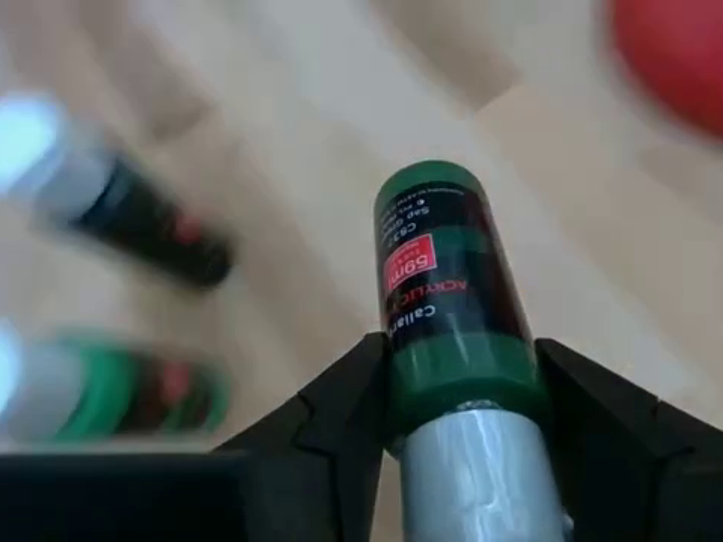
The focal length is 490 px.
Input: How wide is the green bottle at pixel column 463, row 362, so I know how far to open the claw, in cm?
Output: 2.7 centimeters.
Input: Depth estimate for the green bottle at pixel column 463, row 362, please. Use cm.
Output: 8.2 centimeters.
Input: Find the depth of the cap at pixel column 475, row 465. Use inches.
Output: 2.8 inches.
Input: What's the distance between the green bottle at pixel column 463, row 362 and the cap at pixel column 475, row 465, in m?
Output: 0.017 meters.
